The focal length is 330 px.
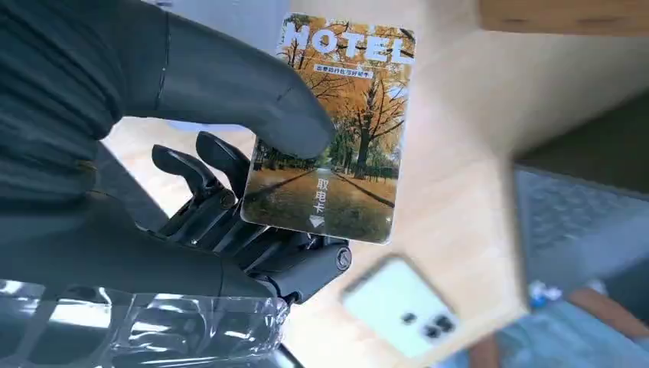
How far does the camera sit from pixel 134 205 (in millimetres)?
254

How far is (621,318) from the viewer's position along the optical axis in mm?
662

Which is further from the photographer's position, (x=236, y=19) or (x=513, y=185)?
(x=513, y=185)

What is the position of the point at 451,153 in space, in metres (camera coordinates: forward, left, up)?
(0.319, -0.122, 0.032)

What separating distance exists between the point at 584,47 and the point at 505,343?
0.61 metres

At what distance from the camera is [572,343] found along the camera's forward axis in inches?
25.31

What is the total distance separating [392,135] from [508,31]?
0.623 feet

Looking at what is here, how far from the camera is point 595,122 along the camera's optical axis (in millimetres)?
334

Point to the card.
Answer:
(336,131)

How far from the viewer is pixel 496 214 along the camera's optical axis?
1.209 feet

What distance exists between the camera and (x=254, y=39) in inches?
8.56

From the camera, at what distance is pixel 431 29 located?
258 mm

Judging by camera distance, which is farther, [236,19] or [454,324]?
[454,324]

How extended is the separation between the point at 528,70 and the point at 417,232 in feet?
0.61

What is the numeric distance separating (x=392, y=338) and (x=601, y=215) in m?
0.29

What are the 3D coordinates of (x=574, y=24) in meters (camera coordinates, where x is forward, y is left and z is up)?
(0.194, -0.148, 0.096)

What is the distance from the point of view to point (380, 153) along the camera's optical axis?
0.12 m

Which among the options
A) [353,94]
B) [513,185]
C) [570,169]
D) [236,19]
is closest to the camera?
[353,94]
